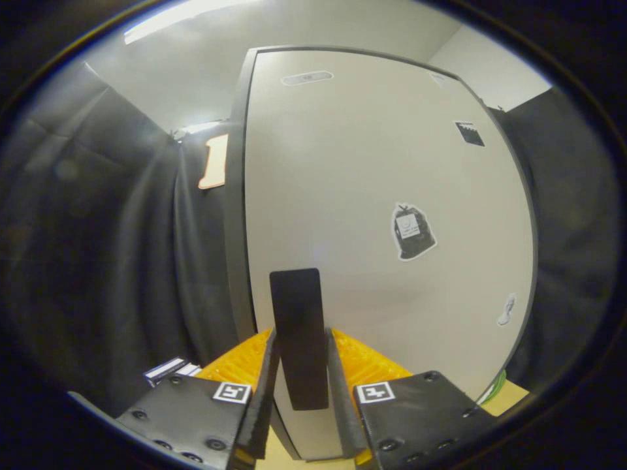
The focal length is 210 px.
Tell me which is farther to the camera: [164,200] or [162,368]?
[164,200]

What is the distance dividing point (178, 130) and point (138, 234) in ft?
2.335

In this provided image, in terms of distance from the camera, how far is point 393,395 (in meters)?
0.054

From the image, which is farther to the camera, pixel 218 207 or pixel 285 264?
pixel 218 207

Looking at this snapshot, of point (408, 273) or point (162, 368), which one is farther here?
point (162, 368)

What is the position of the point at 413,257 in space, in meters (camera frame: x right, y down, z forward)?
(0.075, 0.019, 0.147)

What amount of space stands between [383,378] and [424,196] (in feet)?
0.488

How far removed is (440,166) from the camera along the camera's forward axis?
0.512 feet

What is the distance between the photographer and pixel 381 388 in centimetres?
6.0

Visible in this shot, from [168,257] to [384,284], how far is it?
2.675 feet

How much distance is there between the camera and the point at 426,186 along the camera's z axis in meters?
0.154

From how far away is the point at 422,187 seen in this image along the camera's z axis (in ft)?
0.506

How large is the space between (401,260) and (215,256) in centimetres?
69.0

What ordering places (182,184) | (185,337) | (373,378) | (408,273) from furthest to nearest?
(182,184) → (185,337) → (408,273) → (373,378)

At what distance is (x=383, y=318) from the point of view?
0.142 metres

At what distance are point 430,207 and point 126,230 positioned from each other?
0.807 meters

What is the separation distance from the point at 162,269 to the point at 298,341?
76.0 cm

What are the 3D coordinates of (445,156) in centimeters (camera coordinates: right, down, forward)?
(12.1, -8.3, 15.7)

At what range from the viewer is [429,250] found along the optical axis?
14.8 centimetres

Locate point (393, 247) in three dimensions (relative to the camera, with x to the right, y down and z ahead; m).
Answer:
(0.059, 0.010, 0.149)

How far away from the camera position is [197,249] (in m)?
0.707

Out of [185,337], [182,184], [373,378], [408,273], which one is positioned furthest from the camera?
[182,184]

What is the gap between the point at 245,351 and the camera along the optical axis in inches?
3.88
